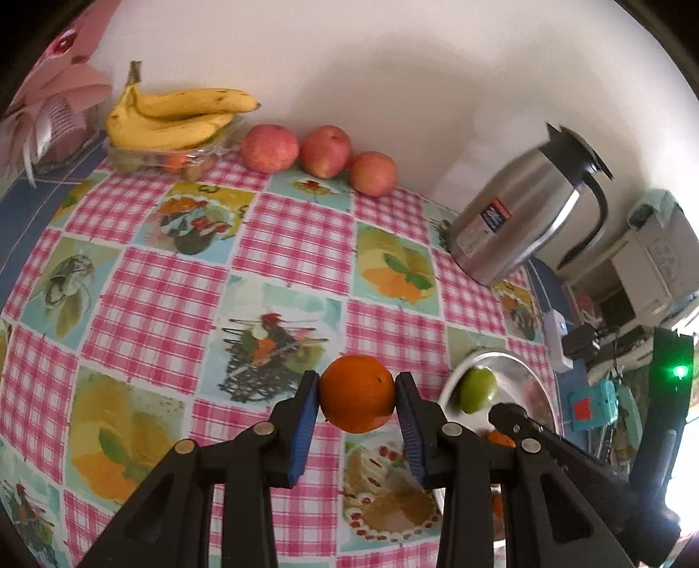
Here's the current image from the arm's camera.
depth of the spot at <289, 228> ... 28.6 cm
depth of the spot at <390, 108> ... 31.3 cm
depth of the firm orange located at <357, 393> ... 10.4 cm
